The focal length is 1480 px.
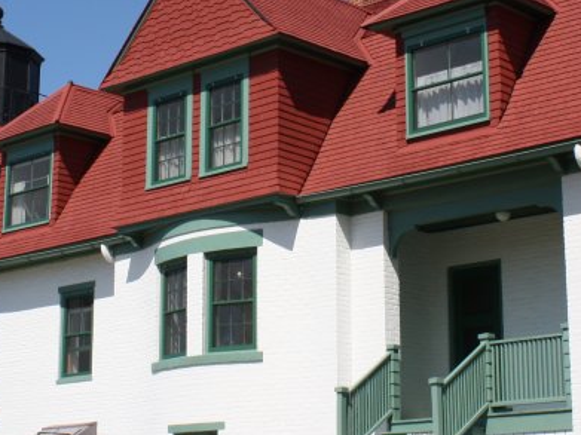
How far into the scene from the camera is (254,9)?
2339cm

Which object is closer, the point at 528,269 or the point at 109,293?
the point at 528,269

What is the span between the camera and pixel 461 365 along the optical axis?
65.8 ft

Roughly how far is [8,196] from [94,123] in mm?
2298

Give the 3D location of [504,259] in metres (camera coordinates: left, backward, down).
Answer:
(-3.25, -22.49, 0.63)

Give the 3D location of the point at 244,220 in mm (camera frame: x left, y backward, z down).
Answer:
(717, -23097, 43)

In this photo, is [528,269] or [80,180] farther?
[80,180]

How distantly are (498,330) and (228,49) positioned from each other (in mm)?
6103

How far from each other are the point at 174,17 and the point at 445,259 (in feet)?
20.5

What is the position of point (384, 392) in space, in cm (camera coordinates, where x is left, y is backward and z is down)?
(-135, -2144, 253)

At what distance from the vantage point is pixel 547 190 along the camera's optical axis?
65.6 ft

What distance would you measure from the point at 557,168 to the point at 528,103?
148cm

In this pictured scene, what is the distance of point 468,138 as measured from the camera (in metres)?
21.0

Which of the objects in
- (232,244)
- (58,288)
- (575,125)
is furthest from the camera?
(58,288)

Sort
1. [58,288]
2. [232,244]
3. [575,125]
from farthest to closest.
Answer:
[58,288]
[232,244]
[575,125]

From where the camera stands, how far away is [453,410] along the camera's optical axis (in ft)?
65.9

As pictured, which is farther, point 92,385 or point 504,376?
point 92,385

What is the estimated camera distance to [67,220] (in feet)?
91.8

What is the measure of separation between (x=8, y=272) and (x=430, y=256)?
9.59 metres

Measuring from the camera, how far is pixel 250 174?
75.4 ft

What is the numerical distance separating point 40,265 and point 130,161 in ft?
12.9

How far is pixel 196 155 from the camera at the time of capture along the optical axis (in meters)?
24.1

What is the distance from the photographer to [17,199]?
29624 mm
